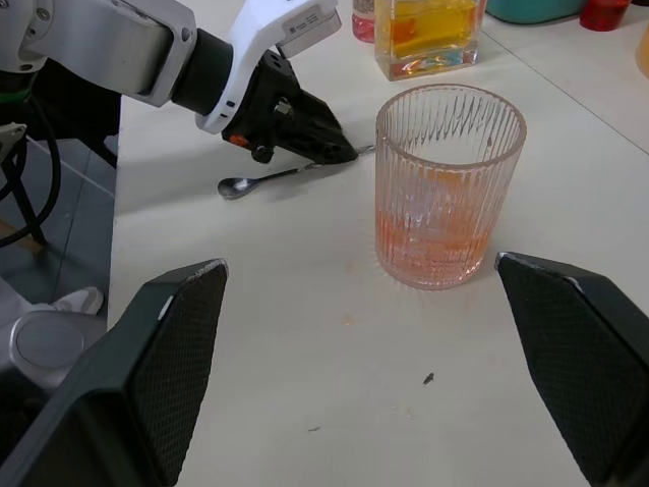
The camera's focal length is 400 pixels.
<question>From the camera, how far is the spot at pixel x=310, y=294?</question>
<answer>Roughly 24.4 cm.</answer>
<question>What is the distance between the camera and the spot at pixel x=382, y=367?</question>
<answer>Roughly 21.2 cm.</answer>
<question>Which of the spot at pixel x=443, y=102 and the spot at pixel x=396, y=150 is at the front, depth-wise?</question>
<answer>The spot at pixel x=396, y=150.</answer>
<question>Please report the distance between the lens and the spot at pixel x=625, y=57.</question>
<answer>Roughly 38.3 cm.</answer>
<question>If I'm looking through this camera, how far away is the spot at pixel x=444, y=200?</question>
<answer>Roughly 18.2 cm.</answer>
